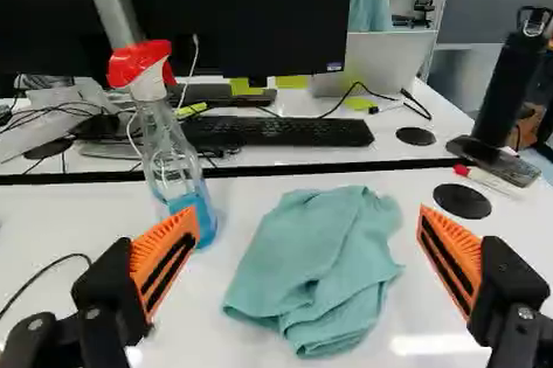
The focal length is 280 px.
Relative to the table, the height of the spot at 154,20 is 248 millimetres.
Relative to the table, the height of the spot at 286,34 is 218 millimetres.
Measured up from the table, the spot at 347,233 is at 28 millimetres.
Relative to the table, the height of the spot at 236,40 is 208 millimetres.
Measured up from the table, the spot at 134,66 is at 245 millimetres.
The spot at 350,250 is 28 millimetres above the table.
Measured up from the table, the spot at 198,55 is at 180 millimetres.
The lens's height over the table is 322 millimetres.
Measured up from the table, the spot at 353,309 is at 20 millimetres.
